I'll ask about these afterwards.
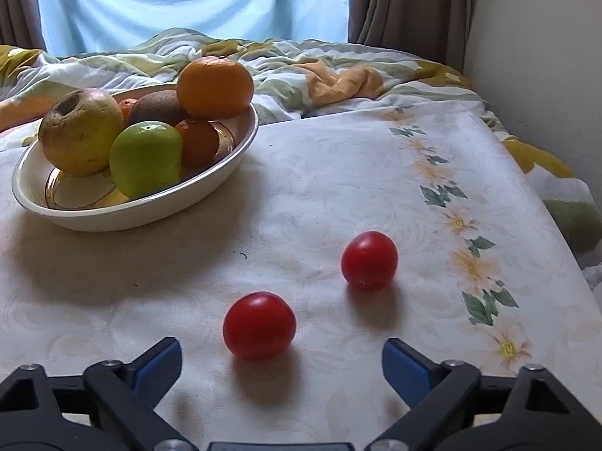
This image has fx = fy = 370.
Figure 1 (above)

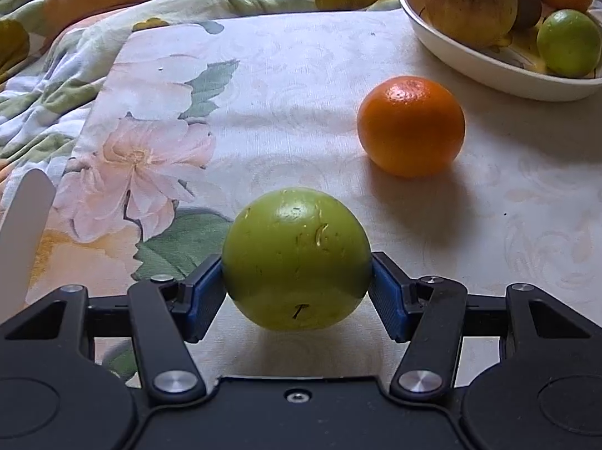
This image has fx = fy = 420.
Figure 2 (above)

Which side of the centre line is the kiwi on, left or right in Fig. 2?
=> right
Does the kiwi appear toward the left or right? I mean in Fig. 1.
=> left
